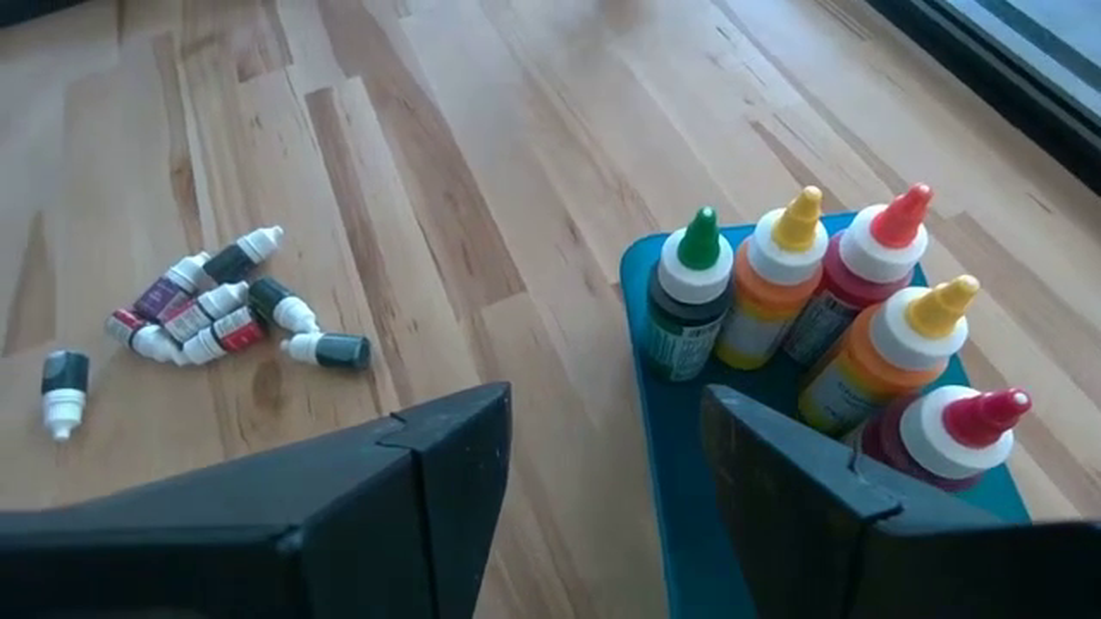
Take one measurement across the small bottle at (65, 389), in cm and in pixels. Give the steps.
True size ≈ 5.0 cm
Edges: (65, 351), (65, 439)
Apparent size = 439 - 351 = 88 px
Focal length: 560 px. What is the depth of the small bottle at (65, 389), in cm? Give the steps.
Distance from the camera = focal length · true size / apparent size = 560 · 5.0 / 88 = 31.8 cm
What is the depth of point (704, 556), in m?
0.255
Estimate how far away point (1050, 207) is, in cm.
32.5
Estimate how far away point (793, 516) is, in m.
0.072
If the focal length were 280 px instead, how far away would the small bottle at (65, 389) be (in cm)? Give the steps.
Distance from the camera = focal length · true size / apparent size = 280 · 5.0 / 88 = 15.9 cm
